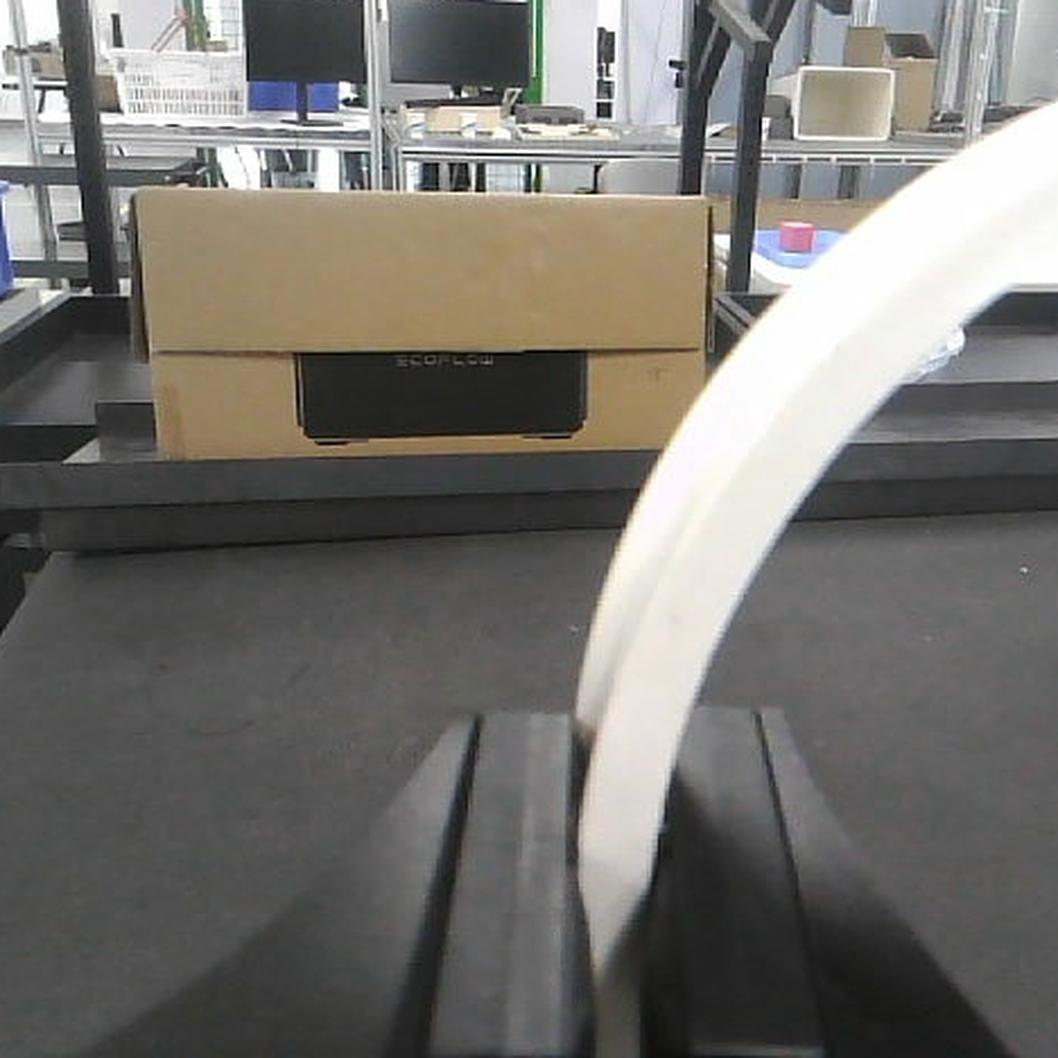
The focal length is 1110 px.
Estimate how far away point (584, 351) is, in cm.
92.9
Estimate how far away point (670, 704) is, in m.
0.090
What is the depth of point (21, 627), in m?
0.790
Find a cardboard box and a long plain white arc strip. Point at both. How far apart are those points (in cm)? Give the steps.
Cardboard box: pixel (503, 322), depth: about 90.6 cm
Long plain white arc strip: pixel (830, 351), depth: about 8.7 cm
Difference in the image plane: about 14.7 cm
Depth difference = 90.6 - 8.7 = 81.9 cm
Distance = sqrt(difference in the image plane^2 + depth difference^2) = sqrt(14.7^2 + 81.9^2) = 83.2 cm
